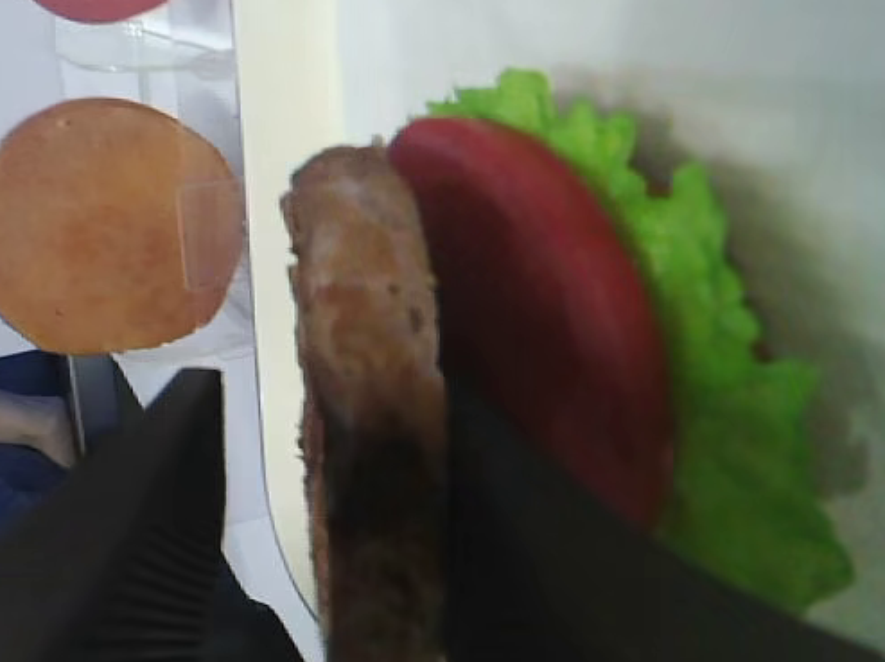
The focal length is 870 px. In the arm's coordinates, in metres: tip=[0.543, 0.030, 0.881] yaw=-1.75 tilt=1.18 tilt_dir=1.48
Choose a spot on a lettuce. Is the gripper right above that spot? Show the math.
Lettuce: pixel (745, 517)
Spot straight below the gripper: (506, 370)
Error right in the picture ≈ 0.035 m
Error up in the picture ≈ -0.003 m
Picture right, in the arm's axes = (cos(yaw), sin(yaw)) = (cos(-1.75), sin(-1.75)) = (-0.178, -0.984)
Picture up, in the arm's axes = (-sin(yaw), cos(yaw)) = (0.984, -0.178)
Move = error right × picture right + error up × picture up = 0.035 × (-0.178, -0.984) + (-0.003) × (0.984, -0.178) = (-0.009, -0.034) m
Goal = tip + move = (0.543, 0.030) + (-0.009, -0.034) = (0.534, -0.004) m
Length of the move = √((-0.009)² + (-0.034)²) = 0.035 m
Lined up (within 0.02 m)? 0.035 ≥ 0.02, so no
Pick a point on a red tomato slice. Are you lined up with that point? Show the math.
Red tomato slice: pixel (550, 329)
Spot straight below the gripper: (506, 370)
Error right in the picture ≈ 0.007 m
Error up in the picture ≈ 0.010 m
Picture right, in the arm's axes = (cos(yaw), sin(yaw)) = (cos(-1.75), sin(-1.75)) = (-0.178, -0.984)
Picture up, in the arm's axes = (-sin(yaw), cos(yaw)) = (0.984, -0.178)
Move = error right × picture right + error up × picture up = 0.007 × (-0.178, -0.984) + 0.010 × (0.984, -0.178) = (0.009, -0.009) m
Goal = tip + move = (0.543, 0.030) + (0.009, -0.009) = (0.552, 0.021) m
Length of the move = √(0.009² + (-0.009)²) = 0.013 m
Lined up (within 0.02 m)? 0.013 < 0.02, so yes
